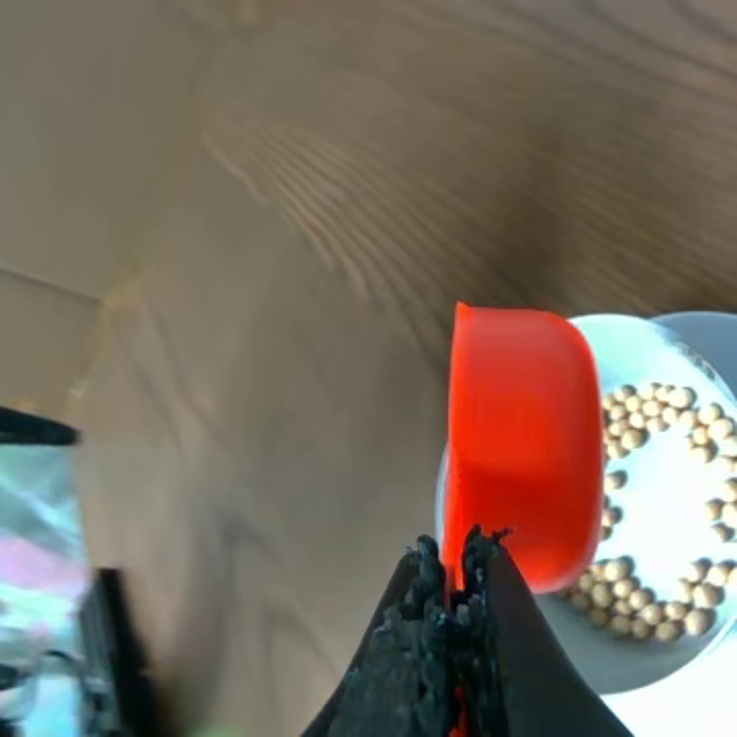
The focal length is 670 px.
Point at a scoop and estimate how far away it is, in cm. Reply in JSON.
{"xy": [527, 402], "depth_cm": 12.3}
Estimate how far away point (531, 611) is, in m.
0.072
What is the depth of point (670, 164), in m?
0.318
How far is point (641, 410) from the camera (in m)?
0.246
